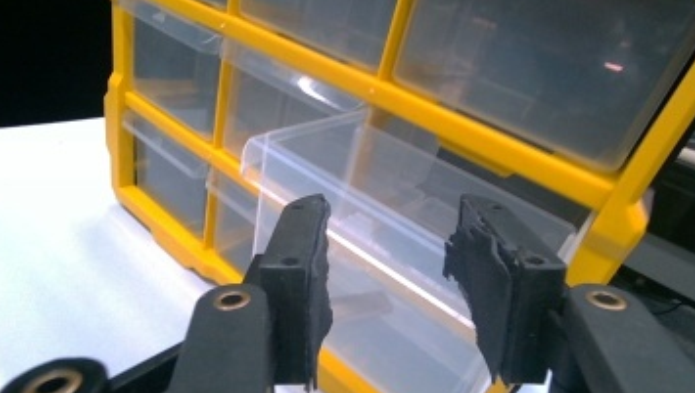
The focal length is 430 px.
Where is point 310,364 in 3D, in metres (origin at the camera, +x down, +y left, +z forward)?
(0.031, 0.007, 0.078)

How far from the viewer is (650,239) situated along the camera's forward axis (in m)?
1.411

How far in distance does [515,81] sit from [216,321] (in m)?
0.166

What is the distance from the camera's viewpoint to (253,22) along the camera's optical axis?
10.51 inches

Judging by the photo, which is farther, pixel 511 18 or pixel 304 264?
pixel 511 18

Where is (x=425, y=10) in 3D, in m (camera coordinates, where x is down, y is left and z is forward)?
(-0.087, -0.037, 0.199)

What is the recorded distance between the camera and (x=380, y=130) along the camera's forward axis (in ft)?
0.707

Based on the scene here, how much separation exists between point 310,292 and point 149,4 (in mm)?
318

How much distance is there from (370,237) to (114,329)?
25.6 cm

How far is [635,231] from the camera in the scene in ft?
0.519

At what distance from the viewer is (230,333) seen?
6.2cm

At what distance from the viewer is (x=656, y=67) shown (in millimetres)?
153

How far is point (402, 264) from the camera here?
133mm

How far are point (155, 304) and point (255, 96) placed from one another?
0.182 meters

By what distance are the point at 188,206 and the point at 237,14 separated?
171mm

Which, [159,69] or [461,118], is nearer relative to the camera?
[461,118]

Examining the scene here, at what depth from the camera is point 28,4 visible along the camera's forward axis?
783 mm

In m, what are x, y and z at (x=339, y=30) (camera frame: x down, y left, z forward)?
(-0.090, 0.004, 0.231)

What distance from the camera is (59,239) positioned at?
14.46 inches

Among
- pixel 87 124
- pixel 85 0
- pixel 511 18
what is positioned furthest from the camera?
pixel 85 0

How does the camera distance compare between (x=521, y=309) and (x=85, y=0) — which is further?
(x=85, y=0)

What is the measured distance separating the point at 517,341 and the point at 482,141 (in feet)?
0.425

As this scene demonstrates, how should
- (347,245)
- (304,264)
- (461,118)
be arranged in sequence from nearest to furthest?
(304,264) < (347,245) < (461,118)
